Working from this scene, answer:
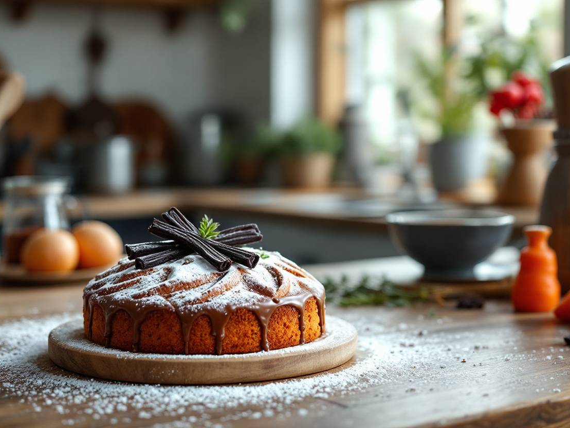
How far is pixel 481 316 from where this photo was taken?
1.09 m

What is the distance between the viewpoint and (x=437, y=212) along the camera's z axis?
1505mm

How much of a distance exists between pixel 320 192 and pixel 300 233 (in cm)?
97

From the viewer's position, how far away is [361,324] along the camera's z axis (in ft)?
3.40

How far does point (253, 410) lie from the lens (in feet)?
2.12

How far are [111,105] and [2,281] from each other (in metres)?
2.87

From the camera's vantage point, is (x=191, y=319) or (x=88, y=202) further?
(x=88, y=202)

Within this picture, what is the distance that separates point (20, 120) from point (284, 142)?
142cm

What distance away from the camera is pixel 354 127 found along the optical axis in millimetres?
3855

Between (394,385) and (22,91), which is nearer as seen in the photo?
(394,385)

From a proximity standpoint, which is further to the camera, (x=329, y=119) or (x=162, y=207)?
(x=329, y=119)

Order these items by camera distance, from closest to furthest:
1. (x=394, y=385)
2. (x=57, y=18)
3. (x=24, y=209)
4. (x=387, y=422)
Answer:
(x=387, y=422) → (x=394, y=385) → (x=24, y=209) → (x=57, y=18)

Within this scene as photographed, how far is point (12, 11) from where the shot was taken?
3.88 metres

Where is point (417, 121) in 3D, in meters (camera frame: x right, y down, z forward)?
(0.69, -0.48, 3.75)

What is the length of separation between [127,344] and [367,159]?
3.26 m

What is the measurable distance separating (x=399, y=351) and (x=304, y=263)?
1.93 m

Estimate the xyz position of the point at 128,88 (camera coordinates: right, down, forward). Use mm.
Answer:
(-922, -736, 4239)

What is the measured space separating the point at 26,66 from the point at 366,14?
191 cm

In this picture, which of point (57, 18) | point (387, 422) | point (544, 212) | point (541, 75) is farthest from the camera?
point (57, 18)

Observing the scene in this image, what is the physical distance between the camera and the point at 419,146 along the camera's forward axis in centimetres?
385

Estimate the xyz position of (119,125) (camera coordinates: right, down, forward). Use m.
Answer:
(-0.96, -0.52, 4.19)

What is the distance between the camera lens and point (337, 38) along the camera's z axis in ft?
13.7

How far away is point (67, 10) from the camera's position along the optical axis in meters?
4.05
